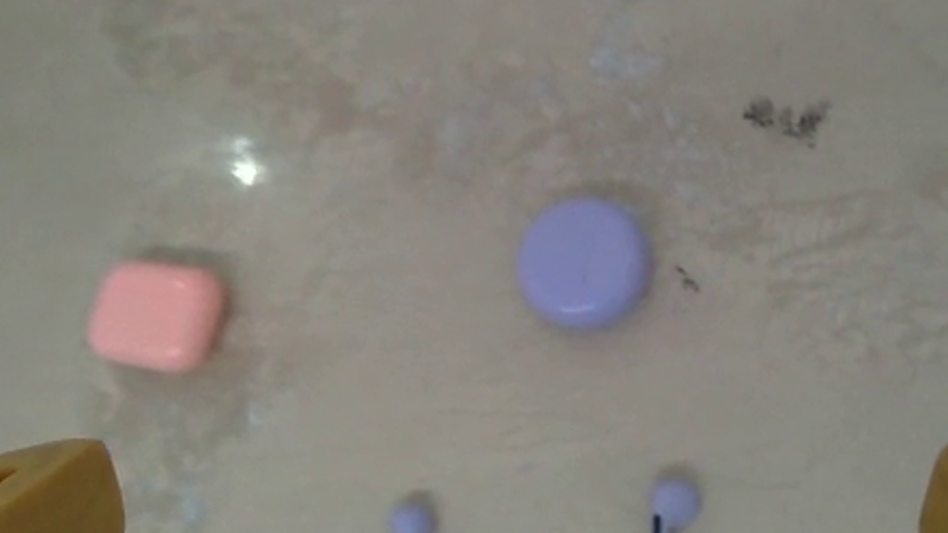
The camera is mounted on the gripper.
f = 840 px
**Along the approach axis, how far is the pink case @ (160, 314) ahead of the jaws?**
223 mm

**Looking down the gripper's axis, how far ahead of the tips is the round purple case @ (583, 263)?**
193 mm

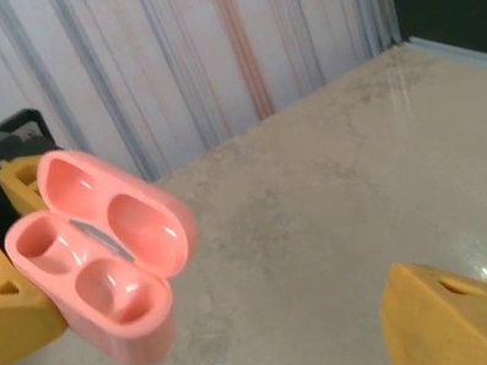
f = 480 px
**Along the approach axis, how far is the open case @ (98, 272) ahead of the jaws?**
36 mm

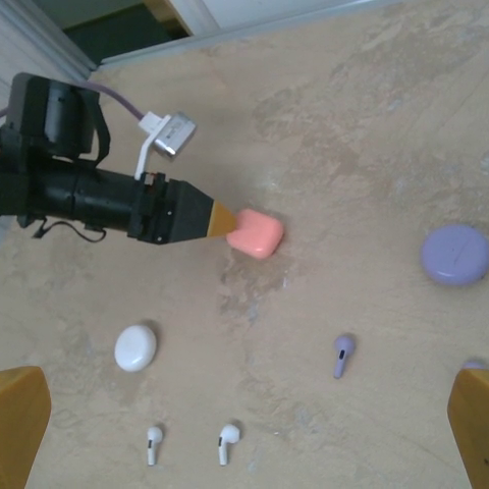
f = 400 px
**Along the approach axis, how far is the purple case @ (456, 254) ahead of the jaws?**
199 mm

